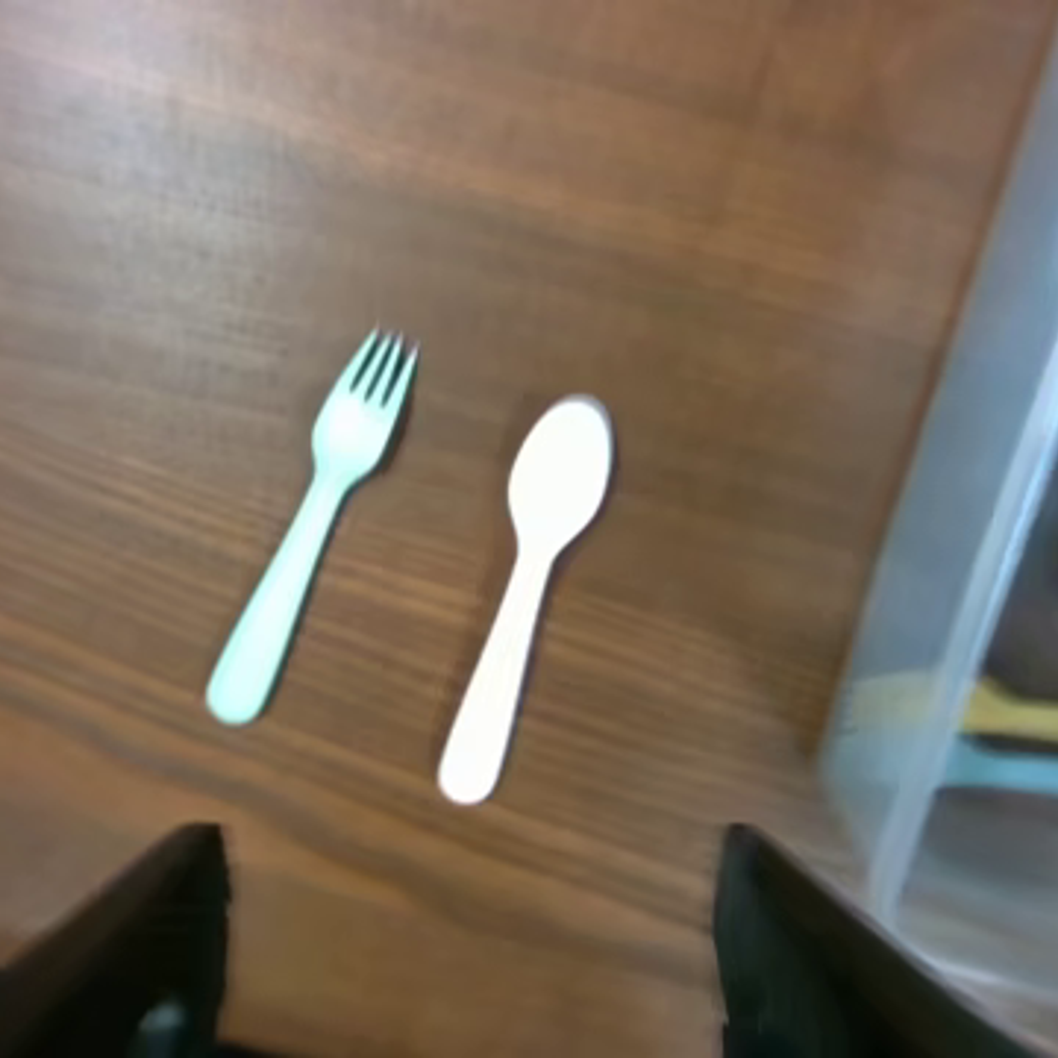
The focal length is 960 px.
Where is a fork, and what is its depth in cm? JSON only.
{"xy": [362, 407], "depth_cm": 33.7}
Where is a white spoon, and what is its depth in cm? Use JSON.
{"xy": [565, 459], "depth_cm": 33.9}
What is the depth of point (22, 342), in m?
0.347
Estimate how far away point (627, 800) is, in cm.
36.9
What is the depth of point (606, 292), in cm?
33.3
